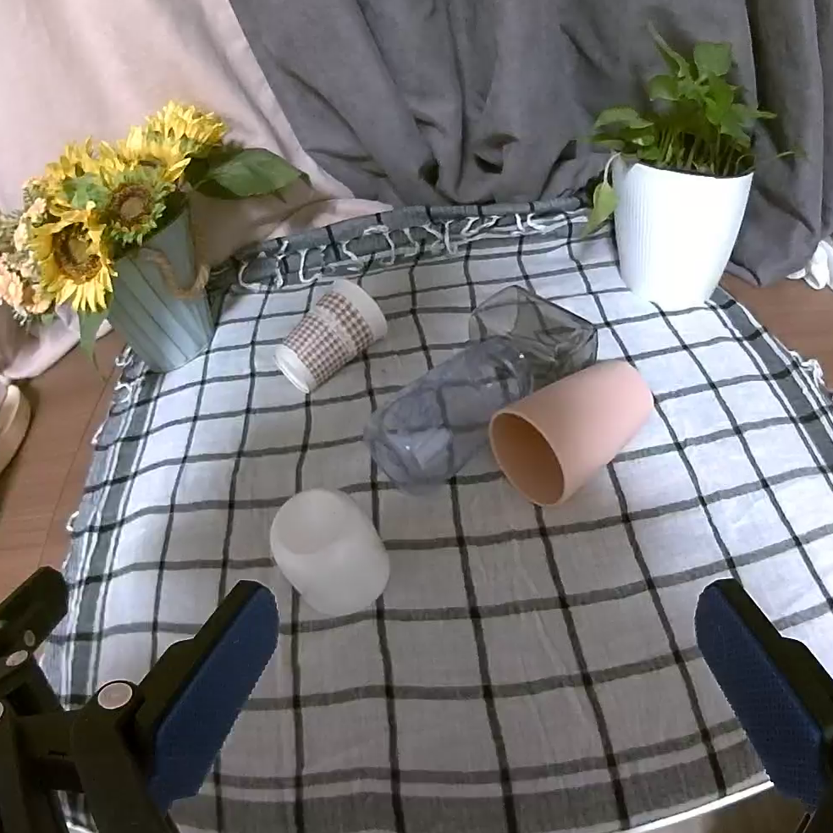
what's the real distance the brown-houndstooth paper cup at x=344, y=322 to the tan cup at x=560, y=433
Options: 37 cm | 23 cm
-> 23 cm
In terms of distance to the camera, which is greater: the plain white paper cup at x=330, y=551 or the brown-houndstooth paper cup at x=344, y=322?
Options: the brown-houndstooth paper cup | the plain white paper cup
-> the brown-houndstooth paper cup
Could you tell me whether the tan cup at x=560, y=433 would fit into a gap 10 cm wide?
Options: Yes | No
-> Yes
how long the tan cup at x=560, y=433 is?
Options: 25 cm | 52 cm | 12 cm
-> 12 cm
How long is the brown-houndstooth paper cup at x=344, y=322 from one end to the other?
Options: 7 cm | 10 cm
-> 10 cm
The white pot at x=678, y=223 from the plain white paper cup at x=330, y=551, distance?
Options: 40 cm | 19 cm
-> 40 cm
